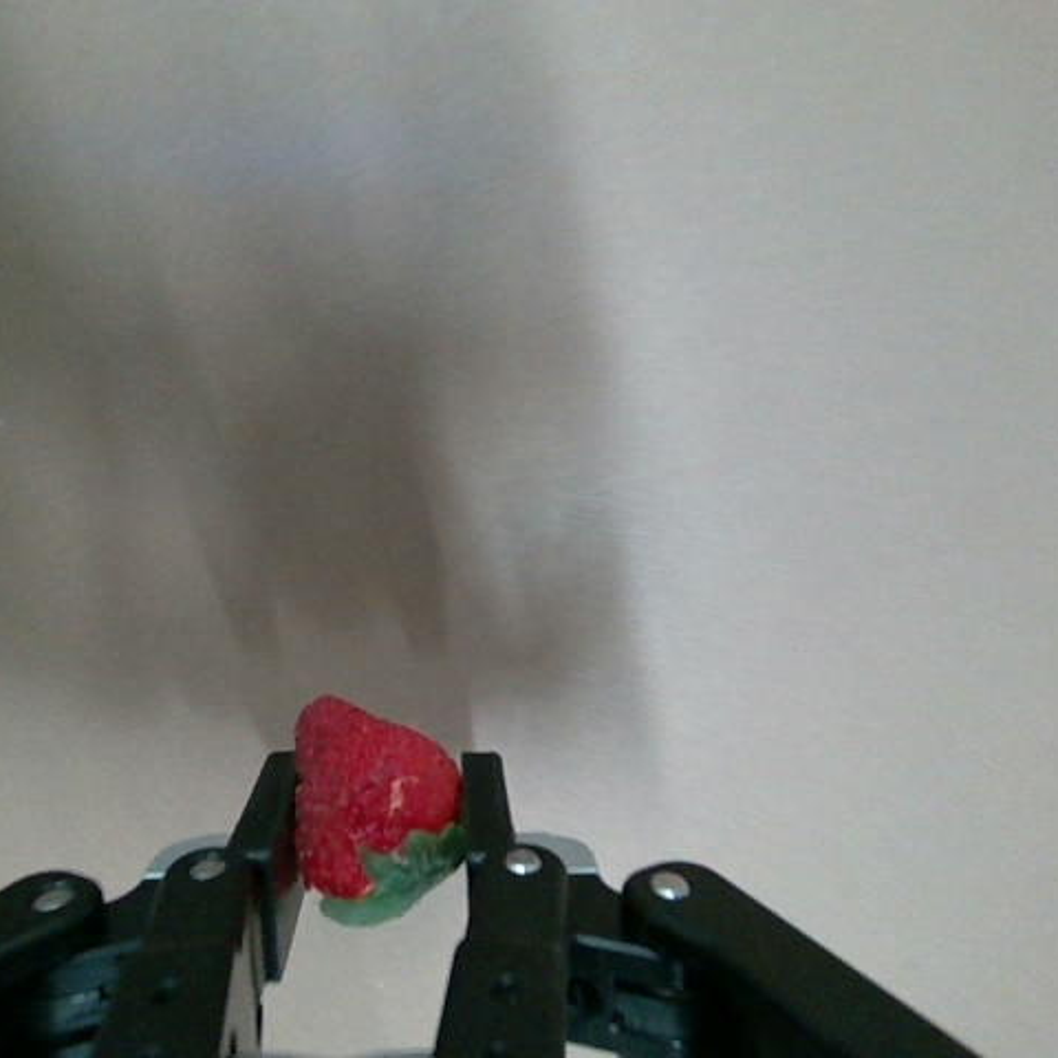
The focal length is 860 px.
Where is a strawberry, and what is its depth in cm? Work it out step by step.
Position in the image: (380, 836)
Edge pixels: (380, 719), (380, 920)
Span in the image = 920 - 719 = 201 px
Physical span ~ 3.0 cm
Distance = focal length * physical span / span in the image = 860 * 3.0 / 201 = 12.8 cm
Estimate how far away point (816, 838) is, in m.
0.17
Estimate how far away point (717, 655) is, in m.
0.17
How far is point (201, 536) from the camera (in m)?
0.17
